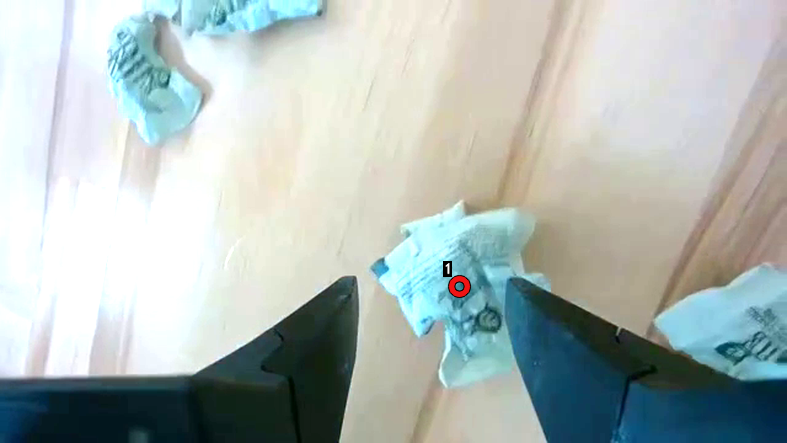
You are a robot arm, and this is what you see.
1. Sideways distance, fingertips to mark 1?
Right: 0.009 metres
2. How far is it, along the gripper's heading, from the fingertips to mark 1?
0.011 metres
